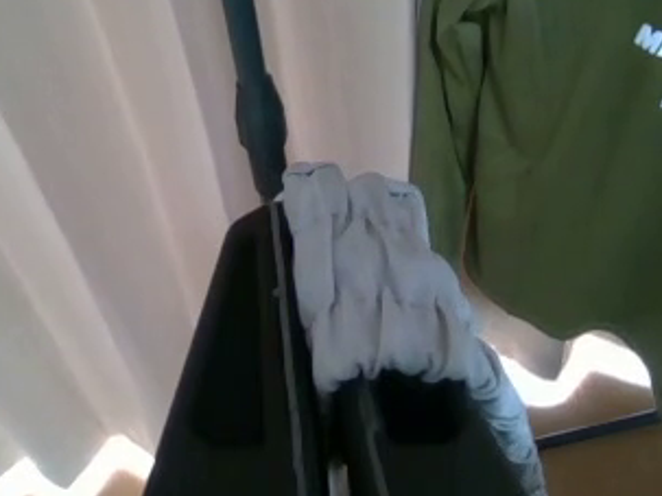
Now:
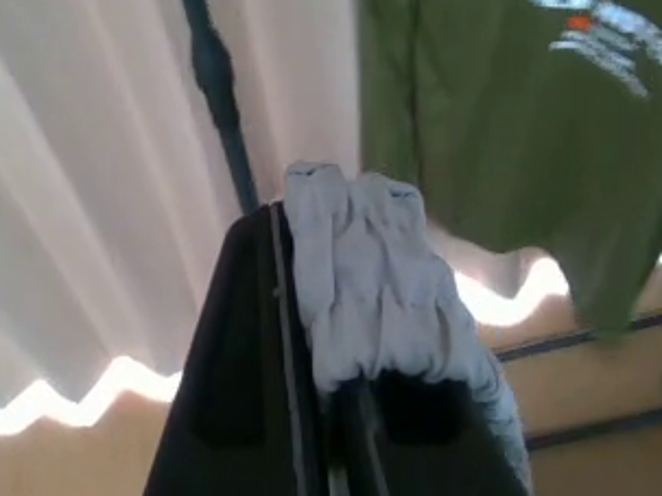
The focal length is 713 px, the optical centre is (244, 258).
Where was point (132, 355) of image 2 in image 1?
[129, 434]
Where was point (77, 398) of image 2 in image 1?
[67, 480]
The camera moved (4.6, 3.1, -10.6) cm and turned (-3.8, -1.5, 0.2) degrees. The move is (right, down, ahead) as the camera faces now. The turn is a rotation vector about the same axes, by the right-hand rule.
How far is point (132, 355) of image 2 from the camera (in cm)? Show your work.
Match in image 1: (129, 434)
Lens distortion: small
Without the rotation = (129, 434) rotated by (3.8, 1.5, -0.2) degrees = (150, 384)
Parallax in y = 384 - 355 = 29 px
Pixels from centre = 384 - 258 = 126 px
Depth = (focal length · move down - pixels from centre · move ahead) / parallax = (713 · 3.1 - 126 · (-10.6)) / 29 = (2210.3 - (-1335.6)) / 29 = 3545.9 / 29 = 122.3 cm
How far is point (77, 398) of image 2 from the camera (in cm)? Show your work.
Match in image 1: (67, 480)
Lens distortion: small
Without the rotation = (67, 480) rotated by (3.8, 1.5, -0.2) degrees = (90, 428)
Parallax in y = 428 - 398 = 30 px
Pixels from centre = 428 - 258 = 170 px
Depth = (focal length · move down - pixels from centre · move ahead) / parallax = (713 · 3.1 - 170 · (-10.6)) / 30 = (2210.3 - (-1802)) / 30 = 4012.3 / 30 = 133.7 cm
